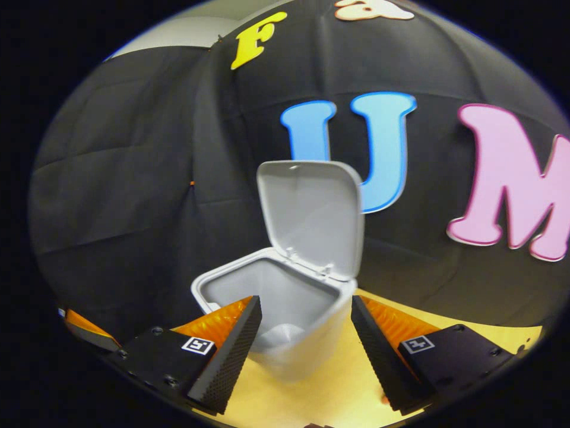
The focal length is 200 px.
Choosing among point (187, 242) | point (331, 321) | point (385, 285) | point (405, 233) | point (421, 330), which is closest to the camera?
point (421, 330)

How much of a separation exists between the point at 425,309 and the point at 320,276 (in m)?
0.391

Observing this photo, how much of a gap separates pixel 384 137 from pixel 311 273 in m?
0.332

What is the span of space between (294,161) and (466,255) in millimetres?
409

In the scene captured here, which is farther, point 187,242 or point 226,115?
point 187,242

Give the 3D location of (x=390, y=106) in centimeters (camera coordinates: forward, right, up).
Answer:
(26.6, 19.4, 23.9)

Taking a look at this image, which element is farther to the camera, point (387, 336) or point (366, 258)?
point (366, 258)

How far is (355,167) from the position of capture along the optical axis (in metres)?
0.381

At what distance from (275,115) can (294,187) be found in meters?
0.323

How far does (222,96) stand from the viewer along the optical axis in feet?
1.827

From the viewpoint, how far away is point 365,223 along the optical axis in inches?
16.68

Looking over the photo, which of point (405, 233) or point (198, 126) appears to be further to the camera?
point (198, 126)

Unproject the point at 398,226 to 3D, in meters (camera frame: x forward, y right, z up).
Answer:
(0.362, 0.249, -0.029)

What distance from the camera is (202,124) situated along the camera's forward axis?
23.36 inches

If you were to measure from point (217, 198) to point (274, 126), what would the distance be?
36.7cm

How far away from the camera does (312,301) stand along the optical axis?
367 millimetres

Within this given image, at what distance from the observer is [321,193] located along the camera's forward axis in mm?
263

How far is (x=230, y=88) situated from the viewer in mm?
544

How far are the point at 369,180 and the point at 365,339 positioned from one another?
355 millimetres

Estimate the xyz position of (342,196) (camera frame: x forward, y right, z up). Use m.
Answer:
(0.236, 0.074, 0.026)

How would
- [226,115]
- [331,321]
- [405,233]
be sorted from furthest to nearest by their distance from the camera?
1. [226,115]
2. [405,233]
3. [331,321]

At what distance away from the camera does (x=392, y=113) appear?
0.272 metres

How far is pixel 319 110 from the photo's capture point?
37.4 centimetres
